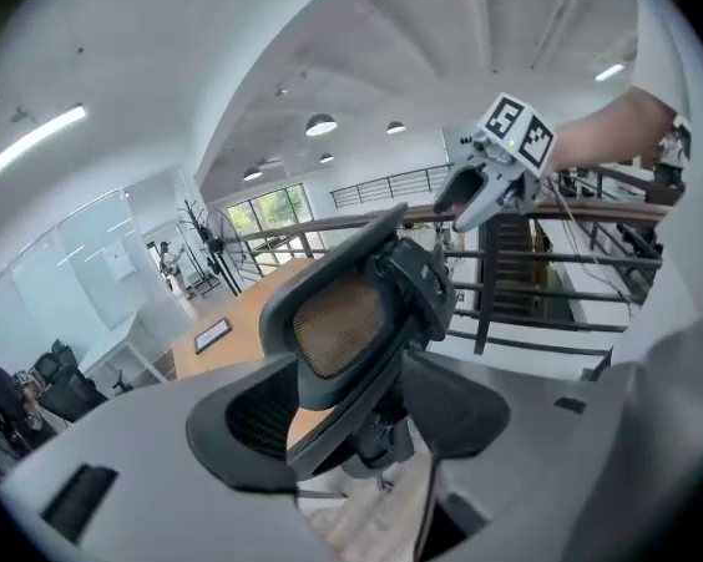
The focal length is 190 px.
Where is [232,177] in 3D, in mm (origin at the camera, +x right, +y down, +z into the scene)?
(-3912, -3332, 5001)

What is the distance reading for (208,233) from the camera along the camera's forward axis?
2.202 m

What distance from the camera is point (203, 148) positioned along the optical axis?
162.0 cm

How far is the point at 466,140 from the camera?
536.9 centimetres

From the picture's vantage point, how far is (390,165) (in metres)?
6.343

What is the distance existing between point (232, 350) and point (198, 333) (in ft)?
1.242

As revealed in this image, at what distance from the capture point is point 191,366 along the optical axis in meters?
0.679

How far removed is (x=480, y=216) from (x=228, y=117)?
2159mm

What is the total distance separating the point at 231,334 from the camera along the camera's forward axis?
0.818 meters

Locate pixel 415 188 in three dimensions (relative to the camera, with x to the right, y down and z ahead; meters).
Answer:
(2.430, -3.466, 6.373)

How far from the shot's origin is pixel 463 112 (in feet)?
13.942

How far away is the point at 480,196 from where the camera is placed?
0.203 meters

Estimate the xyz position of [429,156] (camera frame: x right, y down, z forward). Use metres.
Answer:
(2.784, -4.408, 5.564)

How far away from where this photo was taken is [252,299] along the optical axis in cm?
106.1
